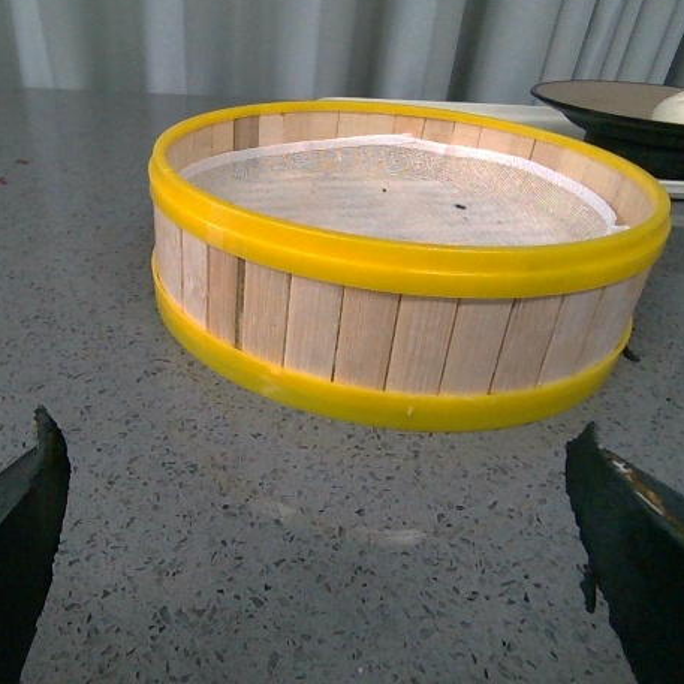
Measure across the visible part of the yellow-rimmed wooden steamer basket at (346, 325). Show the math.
True size ≈ 17.9 cm
Edges: (156, 235), (638, 297)
Size in pixels = √((638 − 156)² + (297 − 235)²) = 486 px
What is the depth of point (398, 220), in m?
0.300
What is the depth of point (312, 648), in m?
0.139
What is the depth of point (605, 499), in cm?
8.9
